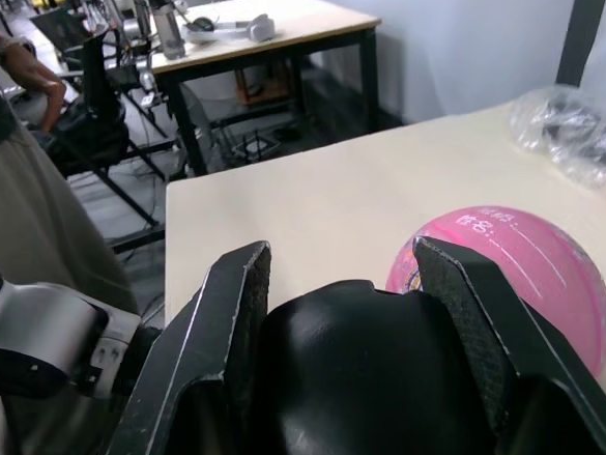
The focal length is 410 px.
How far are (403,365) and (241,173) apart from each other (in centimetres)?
73.7

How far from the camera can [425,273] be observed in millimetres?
92

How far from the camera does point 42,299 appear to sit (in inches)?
11.59

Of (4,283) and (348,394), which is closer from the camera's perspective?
(348,394)

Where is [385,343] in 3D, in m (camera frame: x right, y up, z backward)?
(0.015, -0.020, -0.071)

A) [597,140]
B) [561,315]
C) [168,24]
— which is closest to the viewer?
[561,315]

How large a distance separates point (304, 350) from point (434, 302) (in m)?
0.029

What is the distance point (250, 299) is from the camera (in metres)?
0.077

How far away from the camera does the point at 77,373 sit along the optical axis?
29.0cm

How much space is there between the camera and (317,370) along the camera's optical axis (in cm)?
6.9

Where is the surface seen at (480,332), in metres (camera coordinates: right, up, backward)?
(0.029, -0.017, -0.066)

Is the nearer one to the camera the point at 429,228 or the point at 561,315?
the point at 561,315

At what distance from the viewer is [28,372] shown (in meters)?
0.270

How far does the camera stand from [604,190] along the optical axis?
1.900 feet

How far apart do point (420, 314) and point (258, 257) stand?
1.37 inches

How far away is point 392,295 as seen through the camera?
83 mm

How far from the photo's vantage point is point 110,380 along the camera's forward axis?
295 mm

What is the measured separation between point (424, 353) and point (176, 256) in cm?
58.2

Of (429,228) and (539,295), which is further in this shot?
(429,228)

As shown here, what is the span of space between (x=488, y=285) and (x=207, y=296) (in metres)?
0.049

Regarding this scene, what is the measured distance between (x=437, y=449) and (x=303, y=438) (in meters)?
0.021

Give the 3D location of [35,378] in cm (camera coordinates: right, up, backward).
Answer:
(-18.2, -10.3, -27.2)

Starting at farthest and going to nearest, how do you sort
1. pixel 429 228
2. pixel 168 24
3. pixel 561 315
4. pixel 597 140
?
pixel 168 24 → pixel 597 140 → pixel 429 228 → pixel 561 315
